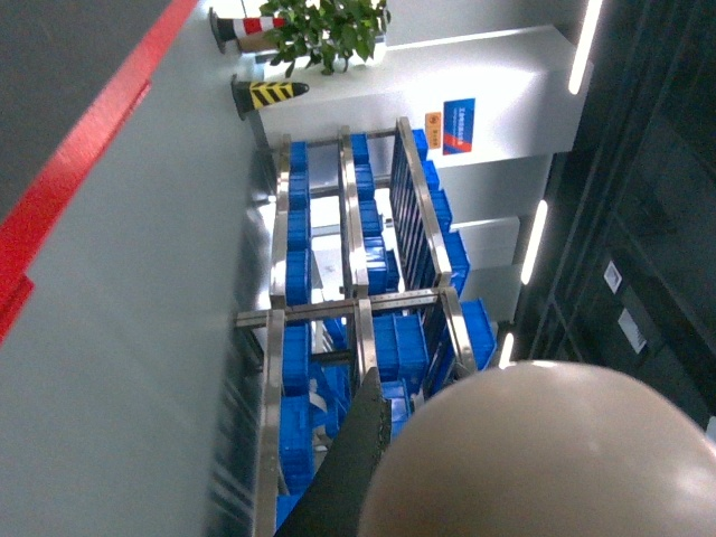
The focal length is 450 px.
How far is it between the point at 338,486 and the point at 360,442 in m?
0.014

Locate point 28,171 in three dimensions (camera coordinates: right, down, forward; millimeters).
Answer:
(-203, -64, 267)

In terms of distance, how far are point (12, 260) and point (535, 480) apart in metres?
0.290

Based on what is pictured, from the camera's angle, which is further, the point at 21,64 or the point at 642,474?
the point at 21,64

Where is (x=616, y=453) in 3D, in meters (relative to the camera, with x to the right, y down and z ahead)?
(0.038, 0.027, 0.069)

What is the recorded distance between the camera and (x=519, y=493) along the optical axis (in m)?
0.068

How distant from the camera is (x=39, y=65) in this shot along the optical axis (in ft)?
0.950

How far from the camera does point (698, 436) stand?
2.95 inches

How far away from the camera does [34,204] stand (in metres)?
0.267

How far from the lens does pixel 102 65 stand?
1.177ft

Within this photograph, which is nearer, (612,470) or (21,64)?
(612,470)

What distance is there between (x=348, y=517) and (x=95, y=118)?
0.372m

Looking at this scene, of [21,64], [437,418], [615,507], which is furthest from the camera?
[21,64]

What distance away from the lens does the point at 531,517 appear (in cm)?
6.6

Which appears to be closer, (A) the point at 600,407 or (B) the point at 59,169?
(A) the point at 600,407

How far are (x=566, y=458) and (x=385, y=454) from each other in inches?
1.30

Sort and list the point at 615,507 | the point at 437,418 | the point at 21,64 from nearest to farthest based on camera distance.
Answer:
the point at 615,507
the point at 437,418
the point at 21,64

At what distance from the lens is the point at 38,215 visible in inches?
10.68

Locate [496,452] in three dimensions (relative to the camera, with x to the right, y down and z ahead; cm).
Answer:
(2.1, 2.9, 7.4)

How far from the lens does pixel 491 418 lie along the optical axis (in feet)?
0.263

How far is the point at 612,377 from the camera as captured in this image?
82mm
